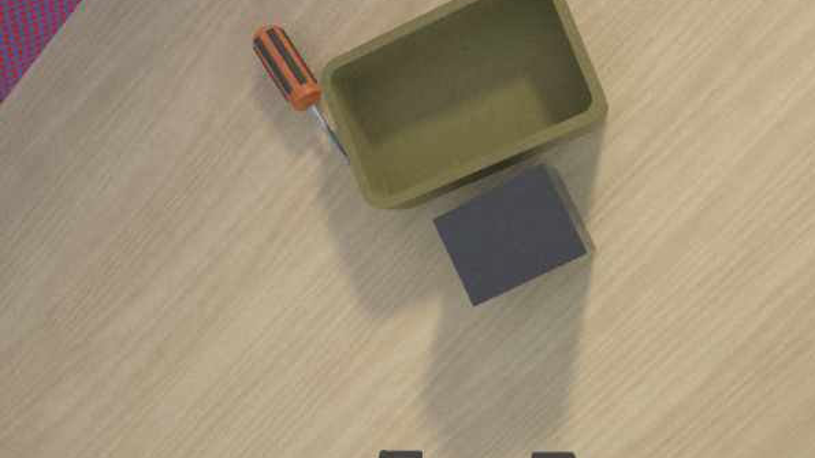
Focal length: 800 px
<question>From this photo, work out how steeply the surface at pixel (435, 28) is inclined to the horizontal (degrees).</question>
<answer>89°</answer>
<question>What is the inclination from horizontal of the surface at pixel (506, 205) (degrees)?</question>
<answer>0°</answer>
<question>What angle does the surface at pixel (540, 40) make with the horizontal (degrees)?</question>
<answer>0°</answer>
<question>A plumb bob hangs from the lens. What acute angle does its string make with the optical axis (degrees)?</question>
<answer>18°</answer>
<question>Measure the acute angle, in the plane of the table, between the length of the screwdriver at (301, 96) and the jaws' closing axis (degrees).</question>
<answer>55°</answer>
